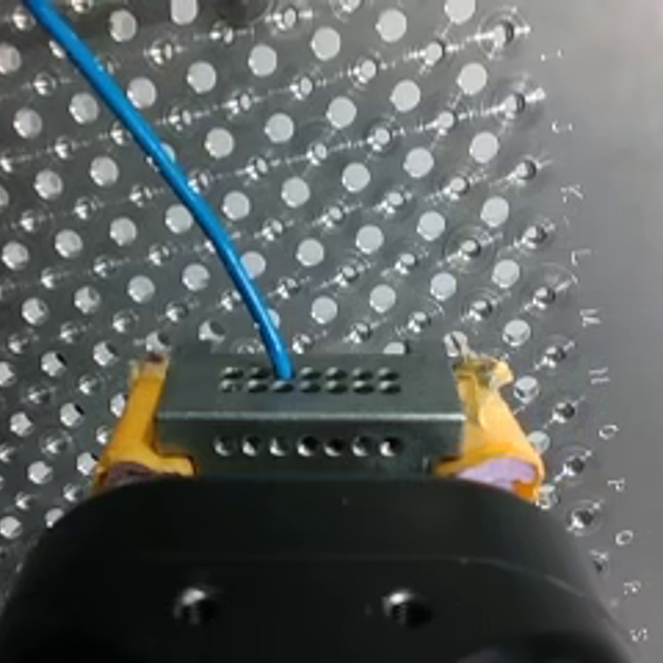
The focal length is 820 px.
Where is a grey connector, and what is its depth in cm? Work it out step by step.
Position in the image: (302, 393)
Edges: (156, 410), (462, 410)
Apparent size = 462 − 156 = 306 px
Actual size ≈ 4.3 cm
Depth = focal length × actual size / apparent size = 820 × 4.3 / 306 = 11.5 cm
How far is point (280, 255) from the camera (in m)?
0.27
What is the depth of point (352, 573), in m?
0.08
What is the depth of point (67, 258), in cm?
28.3
